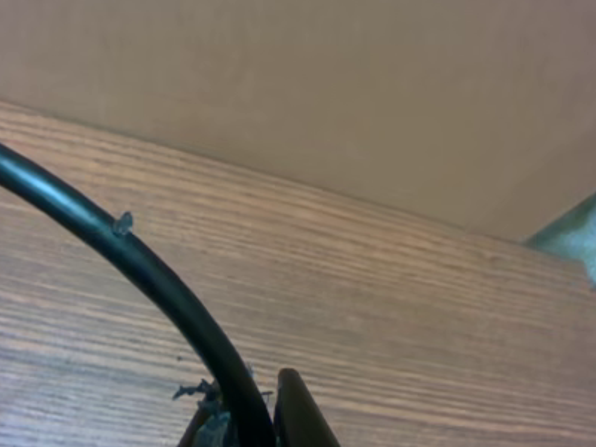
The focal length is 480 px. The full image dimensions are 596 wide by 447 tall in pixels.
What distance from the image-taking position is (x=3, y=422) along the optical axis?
8.59 inches

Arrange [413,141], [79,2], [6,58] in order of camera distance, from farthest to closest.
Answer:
[413,141] > [6,58] > [79,2]

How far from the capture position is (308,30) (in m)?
0.277

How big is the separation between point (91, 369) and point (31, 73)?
0.621 feet

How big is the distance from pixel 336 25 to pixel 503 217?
8.95 inches

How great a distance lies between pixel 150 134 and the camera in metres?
0.337

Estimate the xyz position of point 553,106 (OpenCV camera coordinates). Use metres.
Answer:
(0.166, -0.077, 0.321)

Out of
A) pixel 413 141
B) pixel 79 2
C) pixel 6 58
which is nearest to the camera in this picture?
pixel 79 2

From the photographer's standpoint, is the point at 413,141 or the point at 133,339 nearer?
the point at 133,339

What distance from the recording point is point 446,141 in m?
0.344

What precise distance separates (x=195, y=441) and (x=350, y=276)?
285 mm

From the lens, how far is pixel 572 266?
445mm

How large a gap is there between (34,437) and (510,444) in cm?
27.5

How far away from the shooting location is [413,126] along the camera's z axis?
0.334m

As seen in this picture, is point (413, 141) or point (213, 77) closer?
point (213, 77)

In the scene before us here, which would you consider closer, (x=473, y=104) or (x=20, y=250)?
(x=20, y=250)

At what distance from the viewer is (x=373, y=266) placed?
1.173ft

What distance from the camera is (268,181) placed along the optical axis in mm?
368

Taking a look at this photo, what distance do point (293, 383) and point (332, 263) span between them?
10.38 inches

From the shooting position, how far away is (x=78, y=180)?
0.307 m

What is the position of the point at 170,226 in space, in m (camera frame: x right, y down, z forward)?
(-0.084, 0.002, 0.314)

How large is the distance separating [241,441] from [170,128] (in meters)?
0.296

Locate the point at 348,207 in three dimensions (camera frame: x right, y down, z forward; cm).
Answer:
(3.9, -1.3, 38.4)
